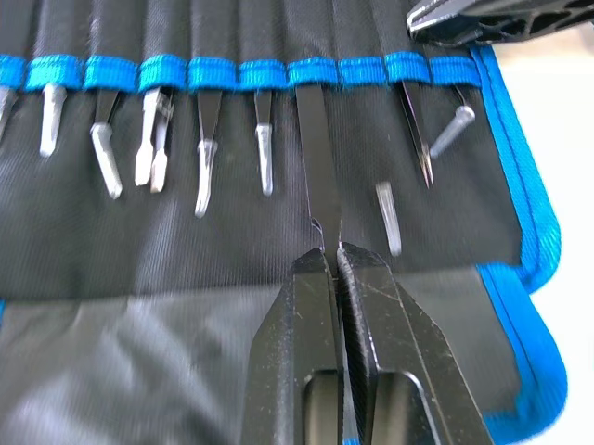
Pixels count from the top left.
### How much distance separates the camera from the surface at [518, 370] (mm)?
The camera sees the surface at [518, 370] at a depth of 110 mm.

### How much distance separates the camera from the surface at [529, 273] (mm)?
The camera sees the surface at [529, 273] at a depth of 124 mm.

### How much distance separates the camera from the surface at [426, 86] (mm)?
The camera sees the surface at [426, 86] at a depth of 140 mm.

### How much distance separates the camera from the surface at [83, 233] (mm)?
The camera sees the surface at [83, 233] at a depth of 113 mm.

